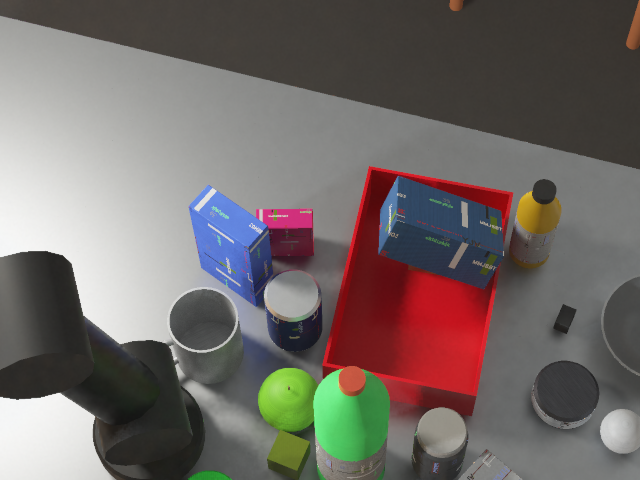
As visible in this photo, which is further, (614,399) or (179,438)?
(614,399)

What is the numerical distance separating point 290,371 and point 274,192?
30.8 centimetres

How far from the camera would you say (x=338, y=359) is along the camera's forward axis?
6.327 ft

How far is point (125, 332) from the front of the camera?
1.954 meters

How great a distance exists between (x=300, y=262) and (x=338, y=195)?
118 mm

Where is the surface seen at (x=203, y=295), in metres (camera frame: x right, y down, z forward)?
(-0.152, 0.072, 1.878)

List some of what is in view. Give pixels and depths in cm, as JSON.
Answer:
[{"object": "bottle", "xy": [351, 425], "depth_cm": 162.5}, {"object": "mug", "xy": [205, 330], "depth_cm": 194.9}]

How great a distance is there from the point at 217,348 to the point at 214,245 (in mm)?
144

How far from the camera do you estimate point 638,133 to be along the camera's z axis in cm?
292.9

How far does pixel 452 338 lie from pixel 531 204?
0.707 feet

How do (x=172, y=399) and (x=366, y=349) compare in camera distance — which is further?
(x=366, y=349)

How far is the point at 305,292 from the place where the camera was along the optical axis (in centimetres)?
185.6

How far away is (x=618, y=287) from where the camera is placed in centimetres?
191.9

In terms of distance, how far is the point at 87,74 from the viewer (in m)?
2.142

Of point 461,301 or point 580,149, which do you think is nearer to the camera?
point 461,301

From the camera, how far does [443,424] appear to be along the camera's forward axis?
176.4 centimetres

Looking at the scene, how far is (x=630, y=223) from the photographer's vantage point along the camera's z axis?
6.616 ft

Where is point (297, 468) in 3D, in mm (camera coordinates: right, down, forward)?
(-28, 289, 1821)
